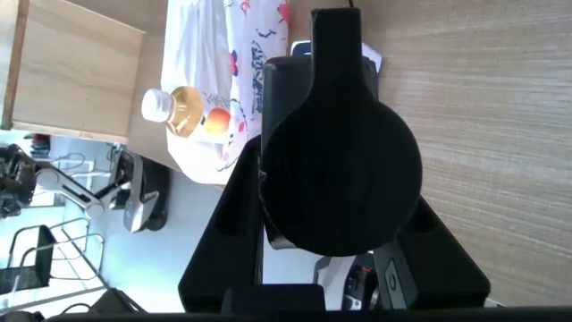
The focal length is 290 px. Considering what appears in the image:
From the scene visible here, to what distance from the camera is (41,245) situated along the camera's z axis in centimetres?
244.1

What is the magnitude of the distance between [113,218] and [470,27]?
2.945 m

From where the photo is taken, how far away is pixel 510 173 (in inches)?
10.05

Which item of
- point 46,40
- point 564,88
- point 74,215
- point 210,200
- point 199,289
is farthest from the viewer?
point 74,215

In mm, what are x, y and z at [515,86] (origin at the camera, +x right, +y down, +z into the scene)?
(208, -66, 260)

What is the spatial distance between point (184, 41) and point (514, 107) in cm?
44.5

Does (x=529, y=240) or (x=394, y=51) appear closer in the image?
(x=529, y=240)

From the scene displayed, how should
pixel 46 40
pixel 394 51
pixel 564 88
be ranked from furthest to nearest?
pixel 46 40 > pixel 394 51 > pixel 564 88

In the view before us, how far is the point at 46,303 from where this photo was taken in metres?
2.242

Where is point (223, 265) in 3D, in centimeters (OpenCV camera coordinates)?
(-1.5, 2.6, 7.2)

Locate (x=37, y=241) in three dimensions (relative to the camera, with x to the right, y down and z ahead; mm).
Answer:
(-2164, 725, 2520)

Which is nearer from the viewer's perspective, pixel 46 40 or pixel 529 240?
pixel 529 240

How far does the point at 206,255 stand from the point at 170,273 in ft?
6.813

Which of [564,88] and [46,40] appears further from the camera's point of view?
[46,40]

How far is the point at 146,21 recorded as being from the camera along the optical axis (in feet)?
2.516

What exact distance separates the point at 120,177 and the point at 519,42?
2.139 meters

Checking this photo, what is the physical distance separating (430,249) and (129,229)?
2061 millimetres

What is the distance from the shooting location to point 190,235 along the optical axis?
180.1 cm

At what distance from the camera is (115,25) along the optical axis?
0.736 meters

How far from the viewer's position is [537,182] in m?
0.243

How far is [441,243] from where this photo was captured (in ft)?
0.253

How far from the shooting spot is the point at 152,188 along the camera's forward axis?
6.135 ft

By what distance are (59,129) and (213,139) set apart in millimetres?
547
